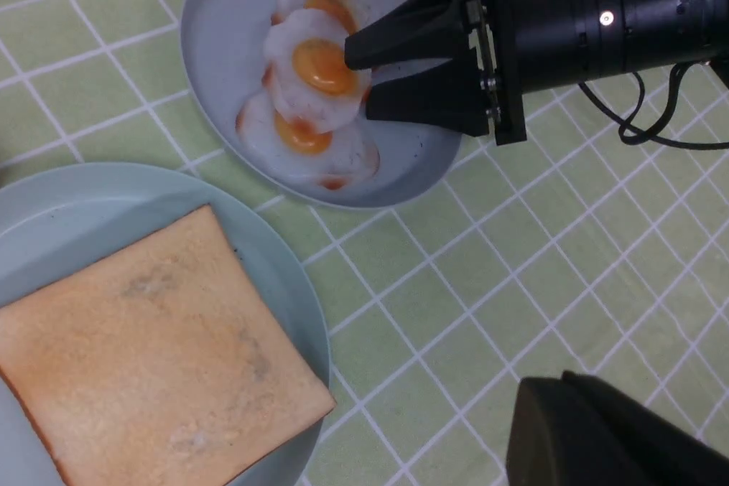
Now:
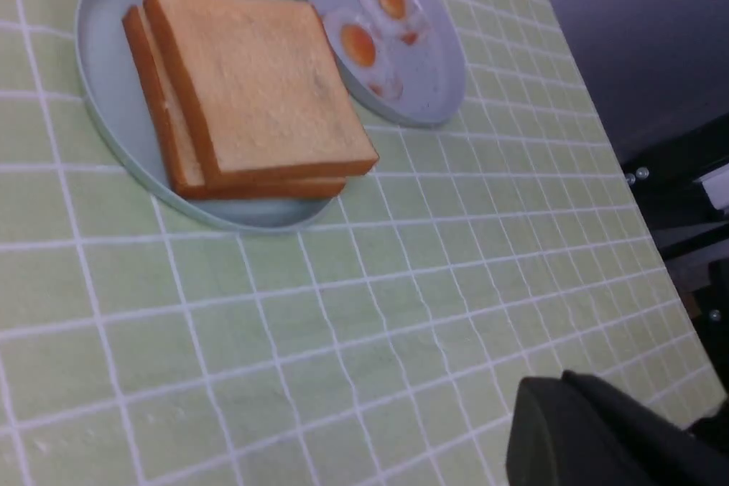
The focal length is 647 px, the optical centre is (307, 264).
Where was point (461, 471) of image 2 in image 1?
out of view
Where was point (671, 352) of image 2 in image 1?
out of view
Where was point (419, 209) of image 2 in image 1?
[446, 307]
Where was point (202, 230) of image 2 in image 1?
out of view
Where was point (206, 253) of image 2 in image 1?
out of view
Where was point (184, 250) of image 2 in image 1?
out of view
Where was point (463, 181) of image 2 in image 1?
[493, 222]
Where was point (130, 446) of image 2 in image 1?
out of view
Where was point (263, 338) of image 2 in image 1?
out of view
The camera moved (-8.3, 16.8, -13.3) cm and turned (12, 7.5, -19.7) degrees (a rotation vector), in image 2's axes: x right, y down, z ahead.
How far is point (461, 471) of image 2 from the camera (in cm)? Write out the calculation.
In image 1: out of view, so can't triangulate
Estimated depth ≈ 43.1 cm
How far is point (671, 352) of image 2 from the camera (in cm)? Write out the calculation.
In image 1: out of view, so can't triangulate
Estimated depth ≈ 71.1 cm
